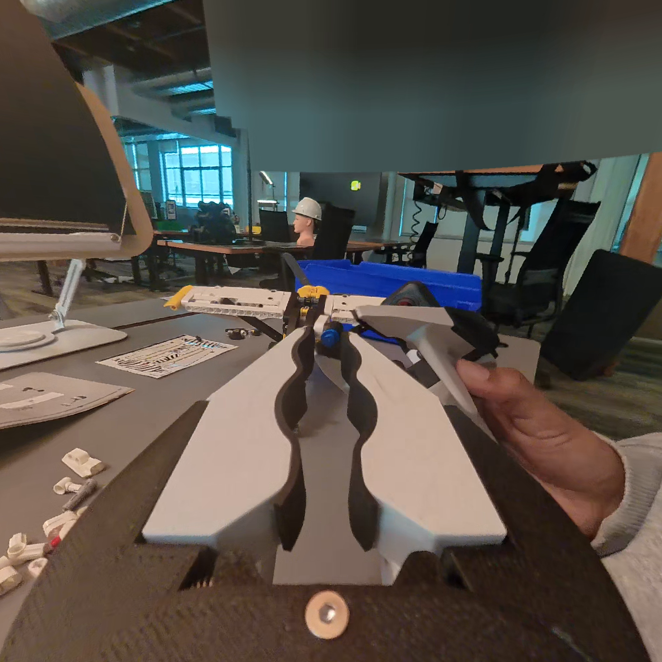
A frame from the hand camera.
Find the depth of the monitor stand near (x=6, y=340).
47.0 cm
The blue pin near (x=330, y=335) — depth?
15.4 cm
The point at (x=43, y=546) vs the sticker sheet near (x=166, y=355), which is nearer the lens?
the point at (x=43, y=546)
